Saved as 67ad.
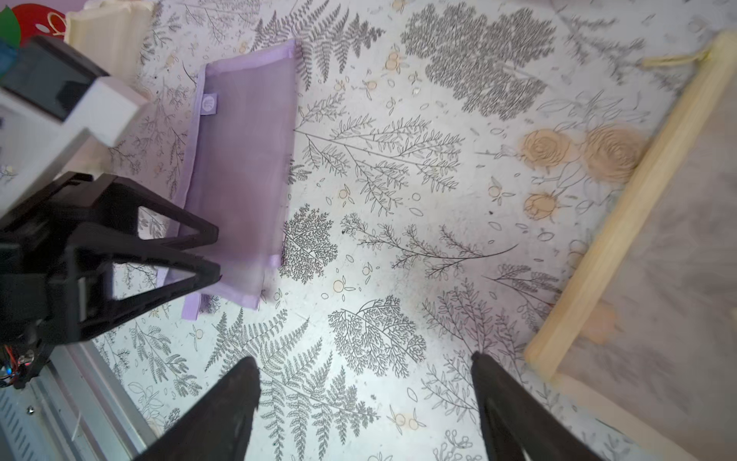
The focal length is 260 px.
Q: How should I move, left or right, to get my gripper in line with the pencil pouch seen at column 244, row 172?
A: Left
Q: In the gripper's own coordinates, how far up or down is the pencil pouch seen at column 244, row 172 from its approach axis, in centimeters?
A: 1.7 centimeters up
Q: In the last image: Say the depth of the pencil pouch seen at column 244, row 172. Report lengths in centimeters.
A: 26.1 centimeters
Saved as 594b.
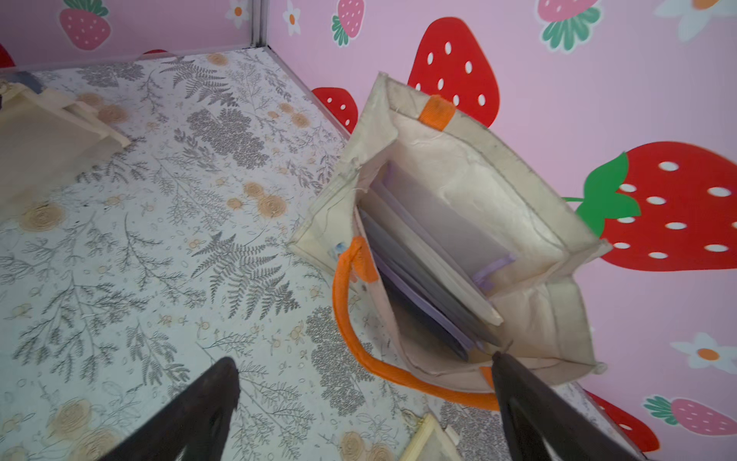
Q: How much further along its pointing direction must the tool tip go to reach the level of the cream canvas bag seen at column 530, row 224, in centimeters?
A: 22.9 centimeters
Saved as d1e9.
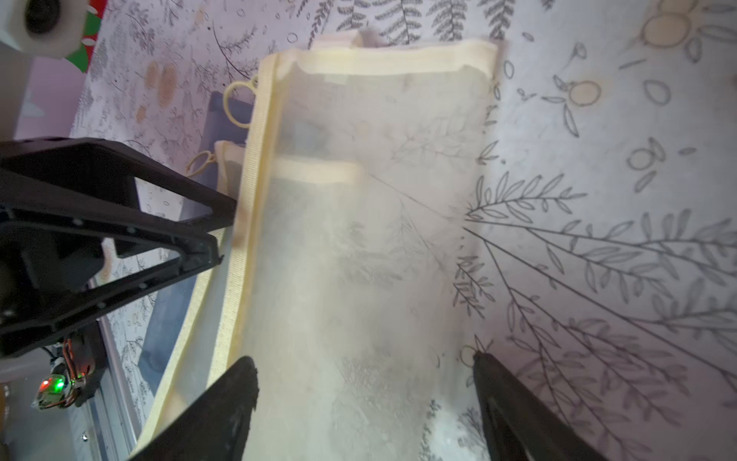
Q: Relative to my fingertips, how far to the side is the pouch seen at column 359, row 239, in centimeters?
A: 0.3 centimeters to the left
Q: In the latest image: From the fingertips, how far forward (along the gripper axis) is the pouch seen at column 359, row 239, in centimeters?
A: 5.0 centimeters
